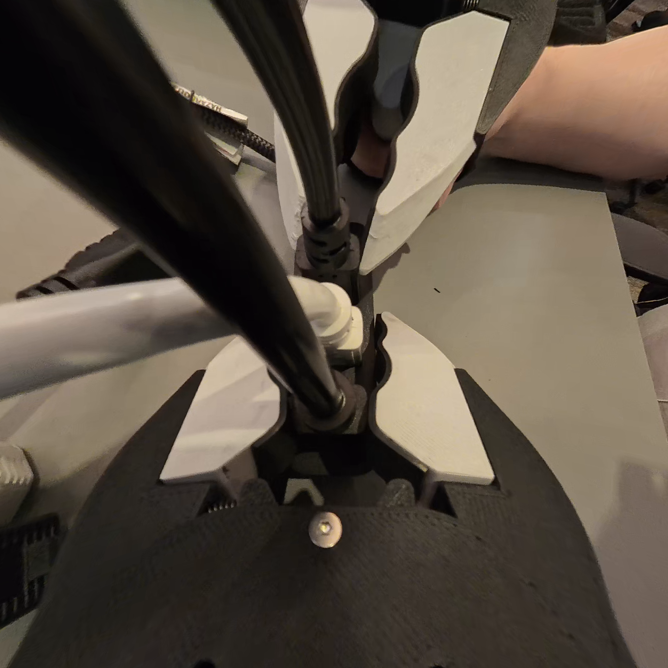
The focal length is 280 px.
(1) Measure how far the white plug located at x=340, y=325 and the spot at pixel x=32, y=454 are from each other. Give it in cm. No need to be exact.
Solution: about 14 centimetres
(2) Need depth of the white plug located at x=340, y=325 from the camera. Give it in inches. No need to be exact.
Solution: about 3 inches
